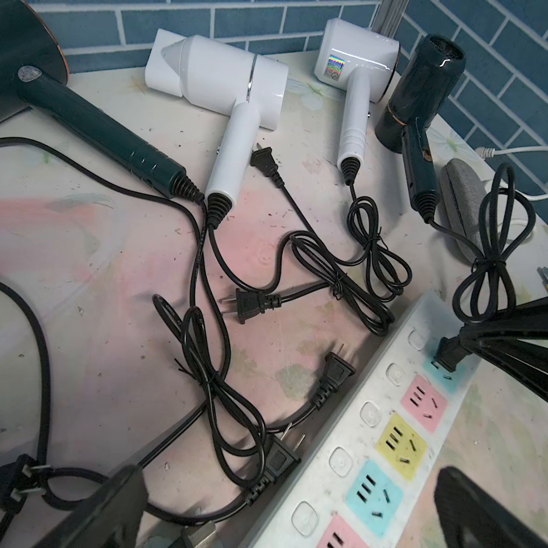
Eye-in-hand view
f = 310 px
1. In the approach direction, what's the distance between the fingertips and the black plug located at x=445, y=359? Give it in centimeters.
The black plug located at x=445, y=359 is 14.9 cm ahead.
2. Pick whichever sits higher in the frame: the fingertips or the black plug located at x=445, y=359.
The black plug located at x=445, y=359 is higher in the frame.
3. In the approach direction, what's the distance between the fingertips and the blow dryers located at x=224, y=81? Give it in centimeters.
The blow dryers located at x=224, y=81 is 33.4 cm ahead.
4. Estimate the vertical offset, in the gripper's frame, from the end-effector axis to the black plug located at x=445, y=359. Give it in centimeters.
Move 7.8 cm down.
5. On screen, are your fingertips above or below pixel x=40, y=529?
The fingertips appear above pixel x=40, y=529 in the photo.
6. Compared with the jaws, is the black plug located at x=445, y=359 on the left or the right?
The black plug located at x=445, y=359? right.
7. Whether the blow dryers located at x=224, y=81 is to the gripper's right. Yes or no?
No
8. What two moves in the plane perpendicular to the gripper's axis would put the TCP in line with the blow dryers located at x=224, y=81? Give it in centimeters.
You'd move 7.2 cm left and 13.1 cm up.
